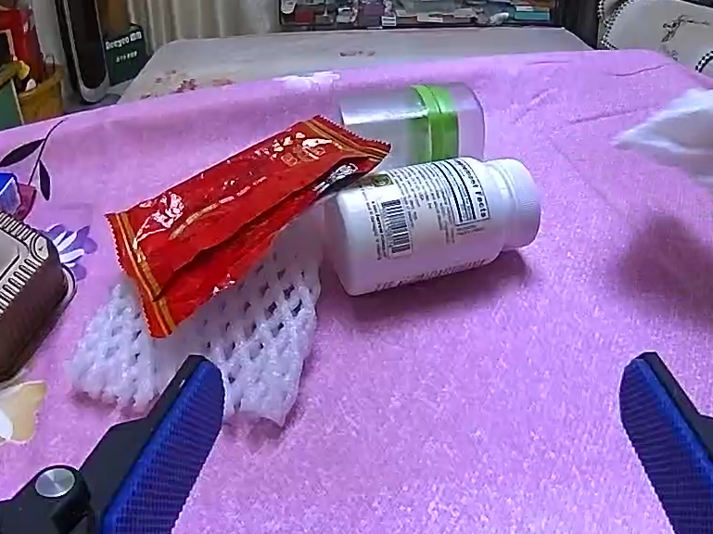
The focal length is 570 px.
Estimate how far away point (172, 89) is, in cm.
181.7
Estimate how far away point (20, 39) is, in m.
1.718
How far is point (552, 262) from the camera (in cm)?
25.5
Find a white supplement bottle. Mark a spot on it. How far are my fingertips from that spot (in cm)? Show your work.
Where the fingertips would meet: at (414, 366), depth: about 13.1 cm
White supplement bottle: at (432, 219), depth: about 21.4 cm
Ahead = object depth - fingertip depth = 21.4 - 13.1 = 8.3 cm
Right of the fingertips: about 0.7 cm
Down from the fingertips: about -3.4 cm
Straight-line distance = sqrt(ahead^2 + right^2 + down^2) = sqrt(8.3^2 + 0.7^2 + (-3.4)^2) = 9.0 cm
